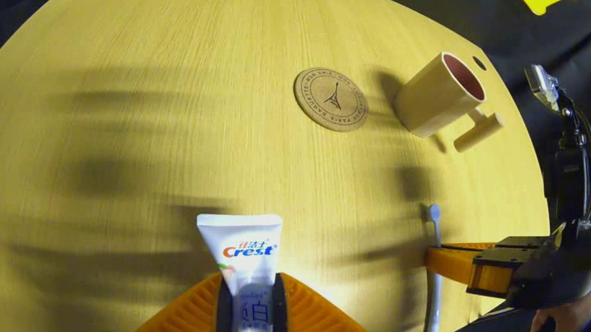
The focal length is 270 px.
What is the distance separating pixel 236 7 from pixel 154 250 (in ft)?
1.13

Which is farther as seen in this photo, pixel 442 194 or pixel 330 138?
pixel 442 194

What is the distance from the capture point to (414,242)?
0.25 meters

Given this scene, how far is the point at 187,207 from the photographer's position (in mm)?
186

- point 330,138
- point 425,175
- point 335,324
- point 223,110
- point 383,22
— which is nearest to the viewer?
point 335,324

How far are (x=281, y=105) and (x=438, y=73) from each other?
17.8 centimetres

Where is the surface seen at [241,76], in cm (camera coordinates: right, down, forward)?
(-5.3, -10.4, 24.9)

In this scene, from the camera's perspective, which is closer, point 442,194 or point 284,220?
point 284,220

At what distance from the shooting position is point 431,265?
0.785 ft

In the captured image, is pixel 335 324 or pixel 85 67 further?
pixel 85 67

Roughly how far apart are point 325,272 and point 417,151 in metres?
0.20

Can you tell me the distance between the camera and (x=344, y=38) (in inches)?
13.43

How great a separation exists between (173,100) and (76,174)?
0.12 meters

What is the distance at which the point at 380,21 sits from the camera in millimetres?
409

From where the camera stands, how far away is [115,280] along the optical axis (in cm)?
14.4

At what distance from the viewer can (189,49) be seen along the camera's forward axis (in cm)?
24.0

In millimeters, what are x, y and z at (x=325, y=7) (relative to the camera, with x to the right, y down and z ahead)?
(61, -298, 365)

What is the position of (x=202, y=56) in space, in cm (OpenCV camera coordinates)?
(-9.4, -13.1, 24.2)

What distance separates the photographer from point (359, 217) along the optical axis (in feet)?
0.79

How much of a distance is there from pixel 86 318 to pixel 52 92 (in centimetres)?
23.9

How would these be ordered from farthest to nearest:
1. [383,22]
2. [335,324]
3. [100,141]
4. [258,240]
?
1. [383,22]
2. [100,141]
3. [258,240]
4. [335,324]

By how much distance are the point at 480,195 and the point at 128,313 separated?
45.2cm

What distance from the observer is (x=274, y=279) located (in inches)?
5.12
